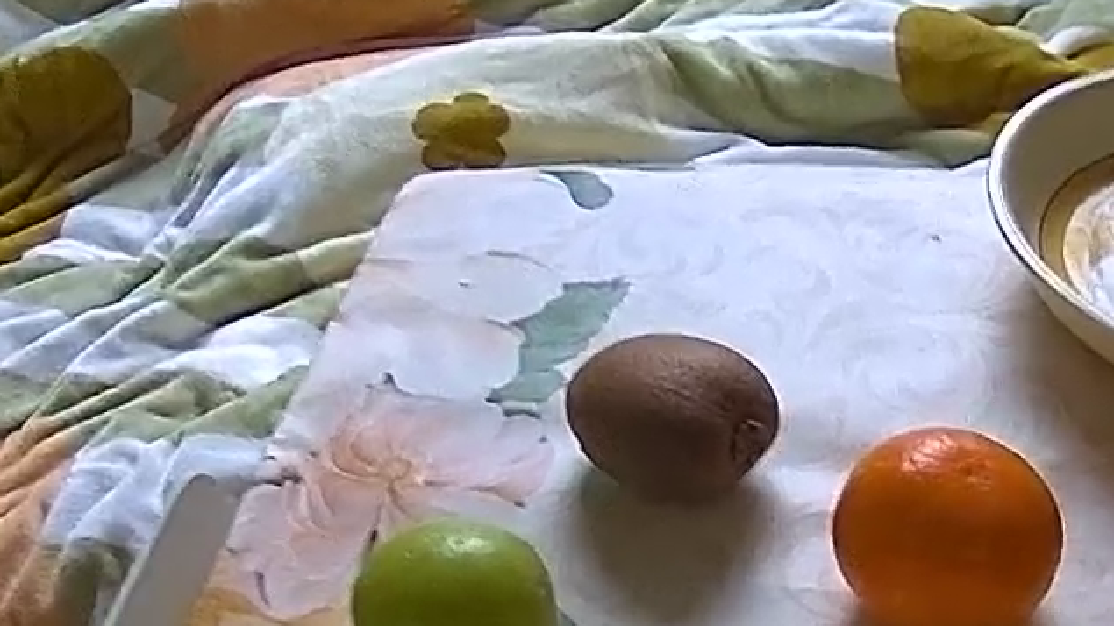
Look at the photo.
Query: What width must the gripper clear to close on the kiwi? Report lengths in inches.
Result: 2.3 in.
Query: Need to know the nearer one: the kiwi or the green apple at pixel (451, 600).
Result: The green apple.
